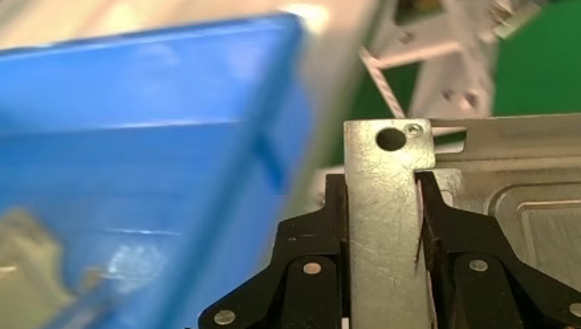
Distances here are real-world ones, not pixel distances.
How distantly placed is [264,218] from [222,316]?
179 millimetres

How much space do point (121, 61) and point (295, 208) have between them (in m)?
0.165

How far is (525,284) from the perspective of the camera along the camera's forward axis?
4.32 inches

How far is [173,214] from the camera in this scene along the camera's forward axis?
0.349 meters

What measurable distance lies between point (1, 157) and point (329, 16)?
27.2cm

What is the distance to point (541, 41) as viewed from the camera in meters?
0.745

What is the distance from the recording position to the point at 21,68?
1.391 ft

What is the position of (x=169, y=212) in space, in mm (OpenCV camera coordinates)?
(-71, 29, 352)

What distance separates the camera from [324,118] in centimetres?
34.2

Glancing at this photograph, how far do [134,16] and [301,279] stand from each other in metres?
0.527

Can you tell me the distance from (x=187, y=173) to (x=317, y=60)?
116 millimetres

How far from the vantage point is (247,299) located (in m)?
0.113

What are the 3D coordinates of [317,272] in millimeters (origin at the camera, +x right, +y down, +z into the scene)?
(6, 22, 119)

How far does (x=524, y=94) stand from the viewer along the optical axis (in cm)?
68.8

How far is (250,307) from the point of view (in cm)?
11.1

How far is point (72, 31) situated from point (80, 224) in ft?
1.005

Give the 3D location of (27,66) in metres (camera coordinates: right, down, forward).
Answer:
(-0.182, -0.068, 0.420)

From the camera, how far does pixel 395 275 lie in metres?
0.139
